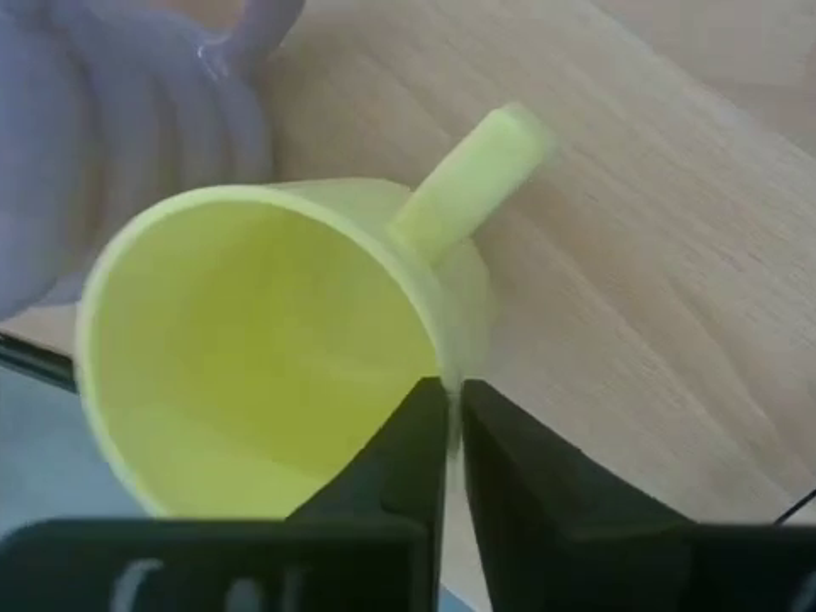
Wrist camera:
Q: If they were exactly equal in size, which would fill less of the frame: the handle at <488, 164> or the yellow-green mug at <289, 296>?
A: the yellow-green mug
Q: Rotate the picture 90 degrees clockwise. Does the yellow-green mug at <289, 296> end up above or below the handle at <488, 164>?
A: above
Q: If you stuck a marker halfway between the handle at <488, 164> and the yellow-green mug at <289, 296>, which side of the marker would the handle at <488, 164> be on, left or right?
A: right
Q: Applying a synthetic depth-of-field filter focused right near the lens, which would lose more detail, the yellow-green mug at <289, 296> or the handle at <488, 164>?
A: the yellow-green mug
